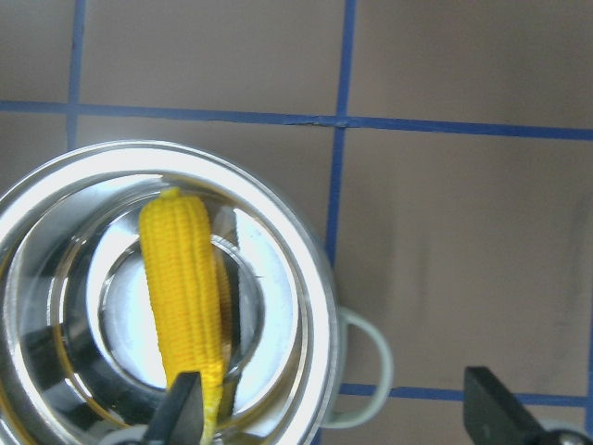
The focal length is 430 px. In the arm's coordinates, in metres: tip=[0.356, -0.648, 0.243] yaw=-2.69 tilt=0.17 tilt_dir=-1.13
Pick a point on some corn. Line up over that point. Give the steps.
Corn: pixel (183, 278)
Where the gripper would land: (319, 329)
Gap right in the image ~ -0.094 m
Gap up in the image ~ 0.030 m
Image right, in the arm's axes = (cos(yaw), sin(yaw)) = (cos(-2.69), sin(-2.69)) = (-0.900, -0.436)
Image up, in the arm's axes = (-sin(yaw), cos(yaw)) = (0.436, -0.900)
Move = gap right * image right + gap up * image up = -0.094 * (-0.900, -0.436) + 0.030 * (0.436, -0.900) = (0.098, 0.014) m
Target = tip + move = (0.356, -0.648) + (0.098, 0.014) = (0.454, -0.634) m
Length of the move = sqrt(0.098**2 + 0.014**2) = 0.099 m
Lined up before moving (within 0.02 m)? 0.099 >= 0.02, so no
